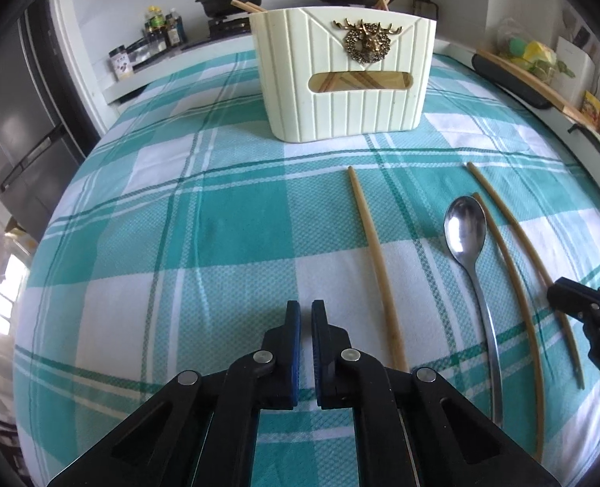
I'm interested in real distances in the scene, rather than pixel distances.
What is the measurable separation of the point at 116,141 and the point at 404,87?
0.419m

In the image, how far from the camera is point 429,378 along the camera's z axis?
0.195 ft

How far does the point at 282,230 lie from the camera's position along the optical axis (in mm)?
160

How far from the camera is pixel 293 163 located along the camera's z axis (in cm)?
19.7

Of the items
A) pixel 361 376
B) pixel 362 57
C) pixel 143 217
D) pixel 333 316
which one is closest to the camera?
pixel 361 376

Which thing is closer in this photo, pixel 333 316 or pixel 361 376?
pixel 361 376

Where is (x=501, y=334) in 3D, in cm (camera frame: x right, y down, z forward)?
(12.4, 5.6, 10.3)

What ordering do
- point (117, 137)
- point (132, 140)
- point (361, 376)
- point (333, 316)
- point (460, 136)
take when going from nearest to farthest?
1. point (361, 376)
2. point (333, 316)
3. point (460, 136)
4. point (132, 140)
5. point (117, 137)

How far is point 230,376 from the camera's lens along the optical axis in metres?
0.064

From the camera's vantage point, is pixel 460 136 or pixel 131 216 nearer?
pixel 131 216

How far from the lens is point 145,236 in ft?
0.551

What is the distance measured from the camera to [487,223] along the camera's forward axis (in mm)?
148

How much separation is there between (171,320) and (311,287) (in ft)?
0.289

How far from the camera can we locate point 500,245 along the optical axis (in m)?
0.135

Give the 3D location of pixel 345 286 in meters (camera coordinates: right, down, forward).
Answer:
(0.026, 0.024, 0.134)

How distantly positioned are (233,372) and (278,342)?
0.078 feet

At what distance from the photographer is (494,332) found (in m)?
0.104

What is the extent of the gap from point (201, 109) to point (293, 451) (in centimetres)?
38.6

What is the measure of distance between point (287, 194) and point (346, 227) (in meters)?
0.051

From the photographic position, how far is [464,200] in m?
0.131

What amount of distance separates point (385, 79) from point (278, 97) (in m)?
0.095

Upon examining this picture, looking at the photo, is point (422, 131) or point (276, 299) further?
point (422, 131)

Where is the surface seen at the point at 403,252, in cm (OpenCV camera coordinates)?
(6.4, 0.6, 14.2)
